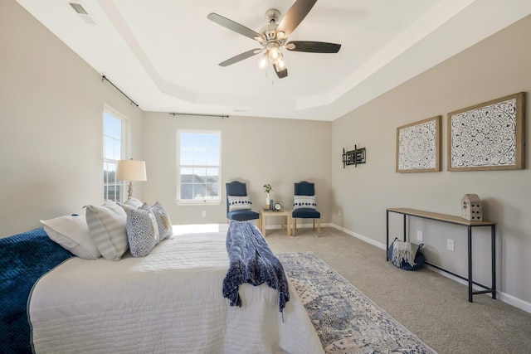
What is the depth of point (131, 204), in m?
2.535
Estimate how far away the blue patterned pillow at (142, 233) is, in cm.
177.5
